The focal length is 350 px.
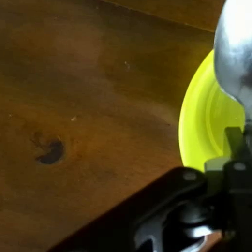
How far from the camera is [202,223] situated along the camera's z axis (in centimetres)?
12.2

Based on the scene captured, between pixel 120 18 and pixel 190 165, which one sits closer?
pixel 190 165

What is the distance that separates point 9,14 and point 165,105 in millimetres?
106

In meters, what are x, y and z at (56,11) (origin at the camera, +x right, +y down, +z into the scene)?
(-0.040, -0.068, 0.216)

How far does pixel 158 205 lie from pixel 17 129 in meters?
0.152

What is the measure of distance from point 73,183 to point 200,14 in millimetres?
133

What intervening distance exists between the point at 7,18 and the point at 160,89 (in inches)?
3.89

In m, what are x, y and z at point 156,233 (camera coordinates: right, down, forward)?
(0.009, 0.031, 0.102)

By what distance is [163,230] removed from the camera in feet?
0.344

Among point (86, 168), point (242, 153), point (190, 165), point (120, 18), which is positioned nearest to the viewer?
point (242, 153)

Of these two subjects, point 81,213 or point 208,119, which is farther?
point 81,213

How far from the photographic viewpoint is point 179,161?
23.0 centimetres

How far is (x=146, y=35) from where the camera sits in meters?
0.214

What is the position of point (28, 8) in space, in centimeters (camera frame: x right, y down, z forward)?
(-5.6, -6.9, 21.8)

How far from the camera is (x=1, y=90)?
9.08 inches

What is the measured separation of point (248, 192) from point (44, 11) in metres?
0.168

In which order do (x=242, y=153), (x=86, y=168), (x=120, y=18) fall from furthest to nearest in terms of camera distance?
(x=86, y=168)
(x=120, y=18)
(x=242, y=153)

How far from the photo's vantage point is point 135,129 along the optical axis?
227 mm

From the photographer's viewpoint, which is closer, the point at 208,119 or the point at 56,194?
the point at 208,119

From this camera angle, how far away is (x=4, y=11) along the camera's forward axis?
22.0 centimetres

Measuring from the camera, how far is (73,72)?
22.3 centimetres

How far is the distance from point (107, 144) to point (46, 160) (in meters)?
0.040

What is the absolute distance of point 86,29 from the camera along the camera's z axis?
217 millimetres
